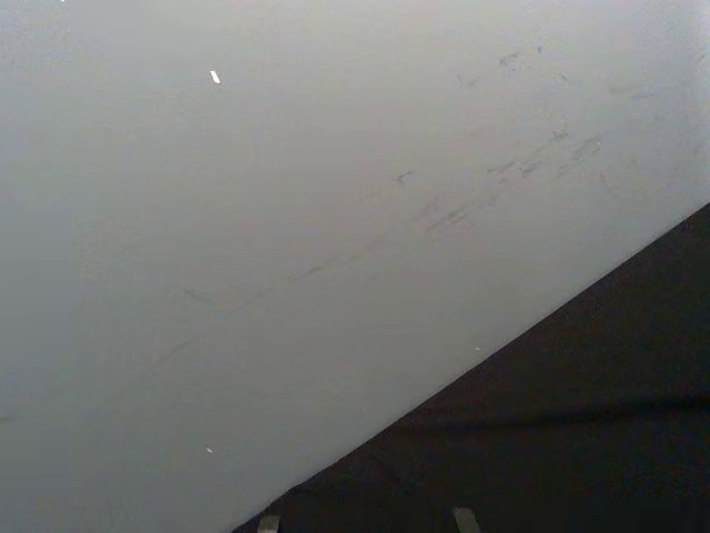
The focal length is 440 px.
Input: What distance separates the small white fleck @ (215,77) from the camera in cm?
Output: 34.3 centimetres
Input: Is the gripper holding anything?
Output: No, the gripper doesn't appear to be holding anything.
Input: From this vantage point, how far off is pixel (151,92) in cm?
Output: 32.9 centimetres
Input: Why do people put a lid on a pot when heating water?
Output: A lid keeps the heat in, so the water boils sooner.
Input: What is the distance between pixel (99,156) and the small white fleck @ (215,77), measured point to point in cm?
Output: 10.6 centimetres
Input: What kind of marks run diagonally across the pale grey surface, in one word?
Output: Scuffs
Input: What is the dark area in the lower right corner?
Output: It looks like black cloth with a soft fold in it.
